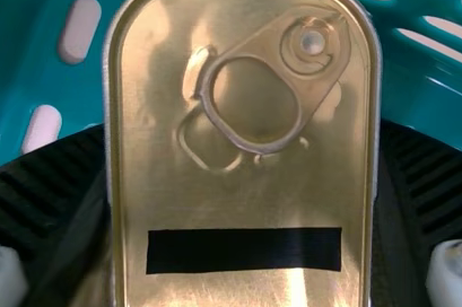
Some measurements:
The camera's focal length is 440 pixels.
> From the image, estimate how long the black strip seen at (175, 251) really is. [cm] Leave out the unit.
4.1
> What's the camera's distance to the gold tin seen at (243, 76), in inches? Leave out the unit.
3.6
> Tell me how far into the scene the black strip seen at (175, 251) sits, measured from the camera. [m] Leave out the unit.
0.093
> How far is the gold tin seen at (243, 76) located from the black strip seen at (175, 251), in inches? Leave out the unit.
1.6
